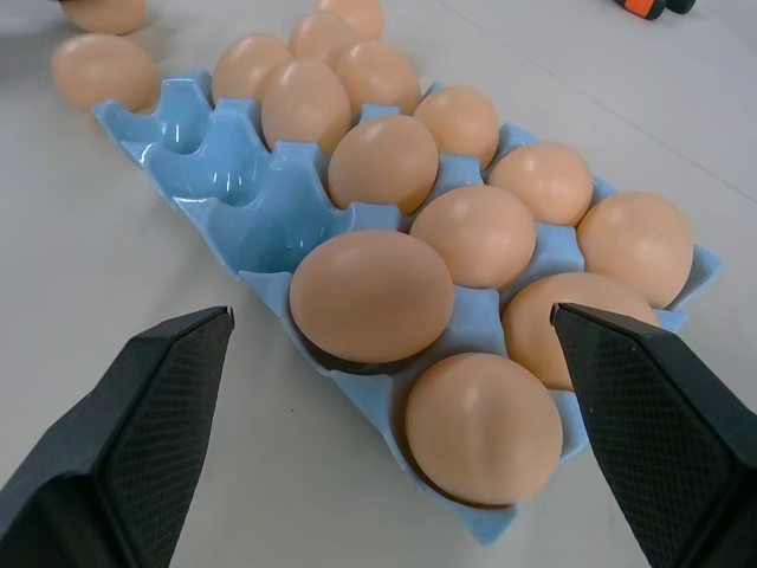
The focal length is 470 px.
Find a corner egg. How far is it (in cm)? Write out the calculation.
Location: (305, 103)
Opposite edges: (261, 107), (349, 107)
Size in the image = 349 − 261 = 88 px
Physical size ≈ 3.6 cm
Depth = focal length × physical size / size in the image = 470 × 3.6 / 88 = 19.2 cm
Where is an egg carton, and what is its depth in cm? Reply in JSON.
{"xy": [261, 210], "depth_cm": 17.8}
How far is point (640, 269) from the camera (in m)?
0.160
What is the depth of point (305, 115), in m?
0.189
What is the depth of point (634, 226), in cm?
16.3
